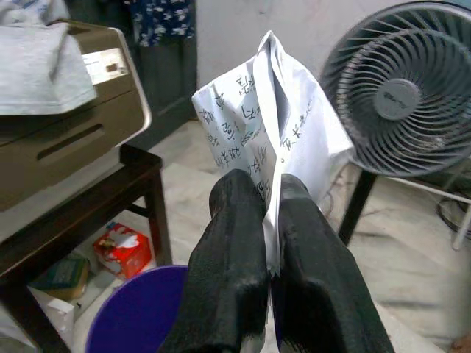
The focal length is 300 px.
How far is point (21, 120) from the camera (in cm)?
40.9
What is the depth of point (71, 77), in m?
0.440
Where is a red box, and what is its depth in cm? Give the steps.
Position in the image: (121, 248)
Edges: (108, 268), (140, 232)
Span in the image = √((140 - 108)² + (268 - 232)²) = 48 px
Real span ≈ 14.1 cm
Distance = focal length × real span / span in the image = 300 × 14.1 / 48 = 88.1 cm
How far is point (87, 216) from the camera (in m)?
0.568
